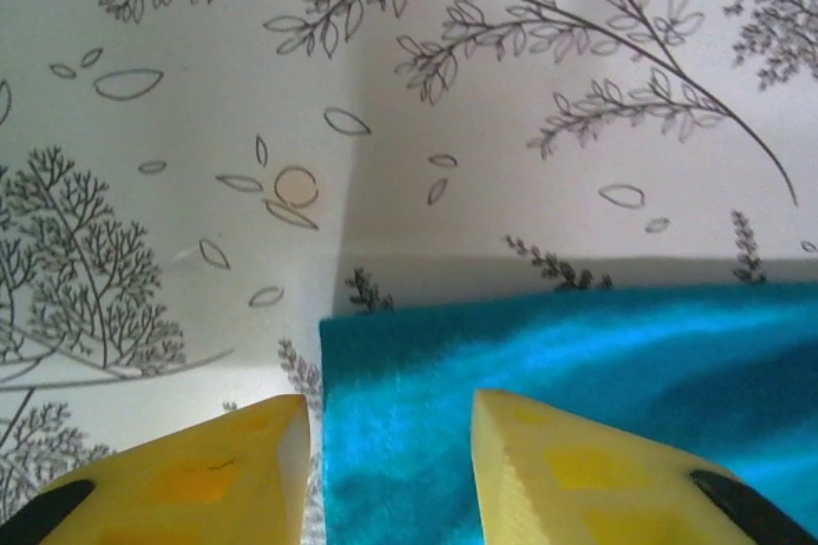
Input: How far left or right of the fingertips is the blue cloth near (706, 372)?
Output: Right 6.2 centimetres.
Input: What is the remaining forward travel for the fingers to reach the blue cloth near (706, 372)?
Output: About 1.3 centimetres.
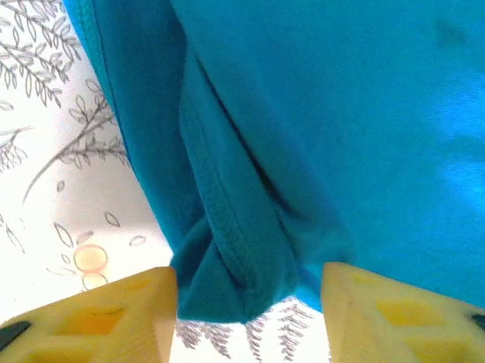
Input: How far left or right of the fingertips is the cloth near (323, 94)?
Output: Right 2.5 centimetres.
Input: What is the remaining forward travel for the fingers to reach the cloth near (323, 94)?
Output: About 4.3 centimetres.
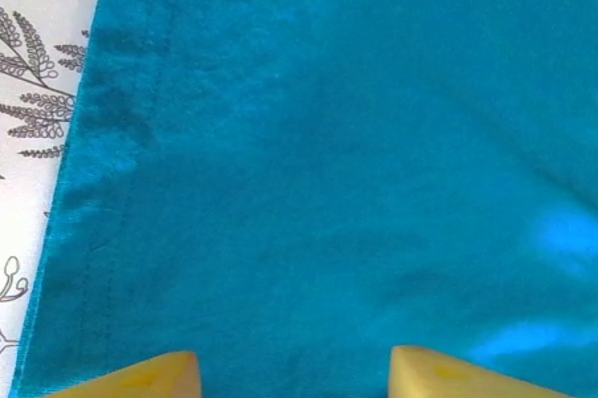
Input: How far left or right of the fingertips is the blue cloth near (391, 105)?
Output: Right 3.5 centimetres.
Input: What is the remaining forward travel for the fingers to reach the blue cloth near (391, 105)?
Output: About 10.8 centimetres.
